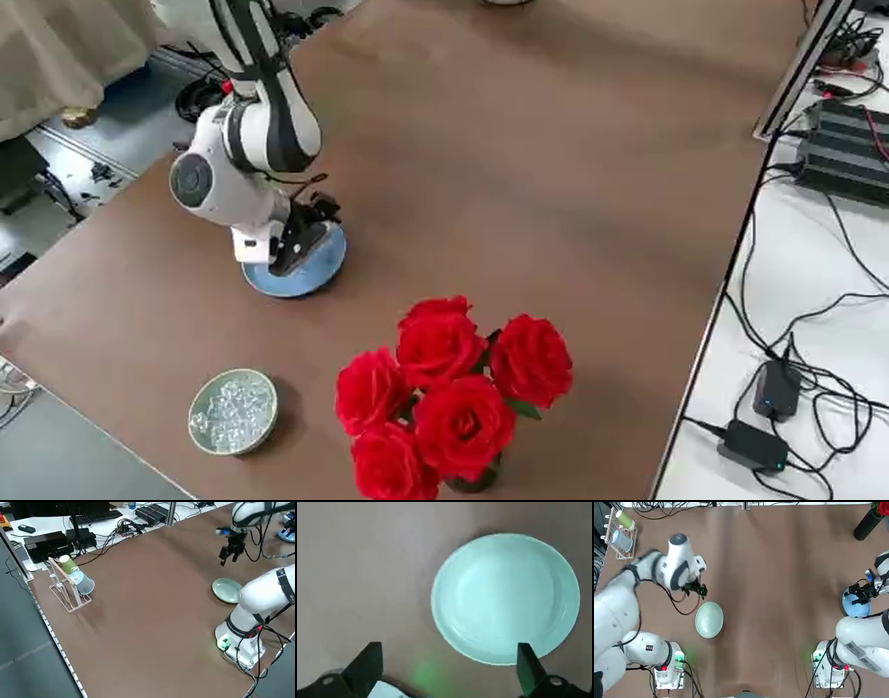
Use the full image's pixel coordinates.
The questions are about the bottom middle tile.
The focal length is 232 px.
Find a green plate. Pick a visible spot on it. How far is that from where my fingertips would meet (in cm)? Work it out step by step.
Where the fingertips would meet: at (451, 646), depth ≈ 15.6 cm
Green plate: at (506, 597), depth ≈ 32.1 cm
Forward = object depth - fingertip depth = 32.1 - 15.6 = 16.5 cm
Right of the fingertips ≈ 6.7 cm
Down from the fingertips ≈ -1.4 cm
Distance = √(forward² + right² + down²) = √(16.5² + 6.7² + (-1.4)²) = 17.9 cm
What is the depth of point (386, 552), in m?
0.322
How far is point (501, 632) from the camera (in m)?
0.338
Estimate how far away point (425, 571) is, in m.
0.326
